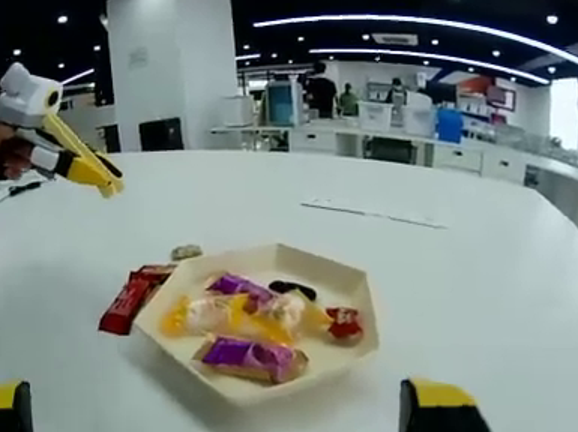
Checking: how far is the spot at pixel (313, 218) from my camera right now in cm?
Approximately 56.1 centimetres
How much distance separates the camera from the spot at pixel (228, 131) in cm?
Approximately 289.0 centimetres
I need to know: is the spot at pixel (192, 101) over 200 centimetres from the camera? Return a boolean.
True
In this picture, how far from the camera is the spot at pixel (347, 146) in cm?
Approximately 275.7 centimetres
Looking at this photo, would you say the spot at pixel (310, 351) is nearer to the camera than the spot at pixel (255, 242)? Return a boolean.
True
